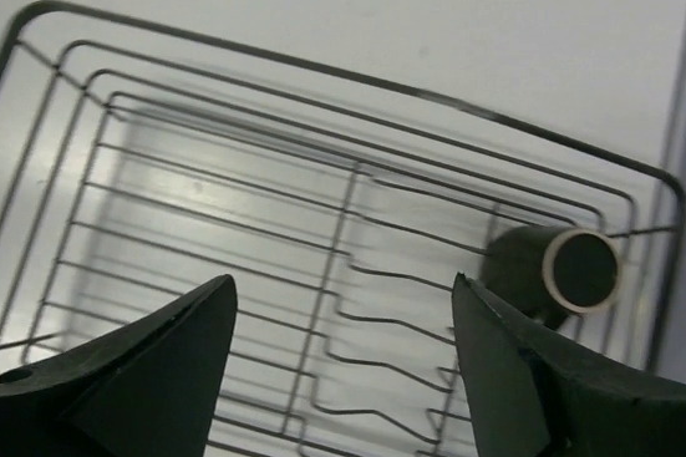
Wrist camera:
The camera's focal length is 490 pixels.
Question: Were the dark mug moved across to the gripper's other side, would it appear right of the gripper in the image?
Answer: no

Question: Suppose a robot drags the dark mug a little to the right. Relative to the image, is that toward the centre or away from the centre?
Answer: away from the centre

